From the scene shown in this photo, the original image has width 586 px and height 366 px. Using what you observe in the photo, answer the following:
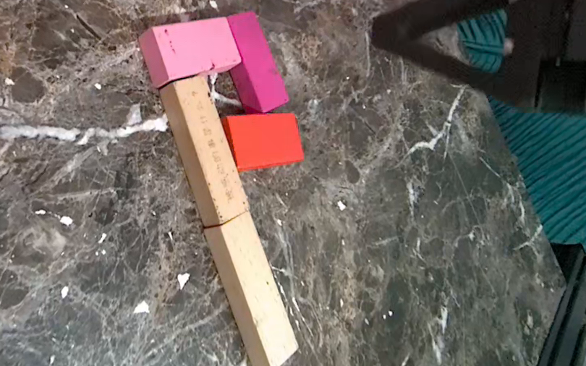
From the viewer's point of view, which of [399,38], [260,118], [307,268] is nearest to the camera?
[399,38]

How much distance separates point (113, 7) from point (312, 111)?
0.545 feet

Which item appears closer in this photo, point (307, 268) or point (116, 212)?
point (116, 212)

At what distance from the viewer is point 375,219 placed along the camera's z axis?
1.308 feet

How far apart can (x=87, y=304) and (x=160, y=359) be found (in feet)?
0.152

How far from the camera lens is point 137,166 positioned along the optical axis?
24.0cm

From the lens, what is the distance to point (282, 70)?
0.349 metres

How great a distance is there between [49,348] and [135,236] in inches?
2.47

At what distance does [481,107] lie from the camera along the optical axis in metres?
0.600

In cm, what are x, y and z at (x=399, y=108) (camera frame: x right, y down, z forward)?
(8.5, -6.3, 46.2)

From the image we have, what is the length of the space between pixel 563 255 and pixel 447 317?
0.323 metres

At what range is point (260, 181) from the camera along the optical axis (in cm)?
31.0

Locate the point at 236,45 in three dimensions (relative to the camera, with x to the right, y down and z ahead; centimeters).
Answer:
(-3.6, -7.8, 29.3)

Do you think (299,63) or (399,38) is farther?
(299,63)

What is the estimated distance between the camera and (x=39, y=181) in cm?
19.8

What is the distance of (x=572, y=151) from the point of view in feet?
2.228

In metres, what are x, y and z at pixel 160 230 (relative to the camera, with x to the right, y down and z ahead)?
(-0.069, 0.023, 0.245)

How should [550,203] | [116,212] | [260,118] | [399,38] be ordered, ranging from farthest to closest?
[550,203] → [260,118] → [399,38] → [116,212]

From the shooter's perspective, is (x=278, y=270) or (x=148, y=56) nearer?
(x=148, y=56)

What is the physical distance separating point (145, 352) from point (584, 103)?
0.699 ft

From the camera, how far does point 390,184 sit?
1.394ft

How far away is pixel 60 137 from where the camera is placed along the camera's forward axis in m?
0.209

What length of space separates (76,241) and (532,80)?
0.210m
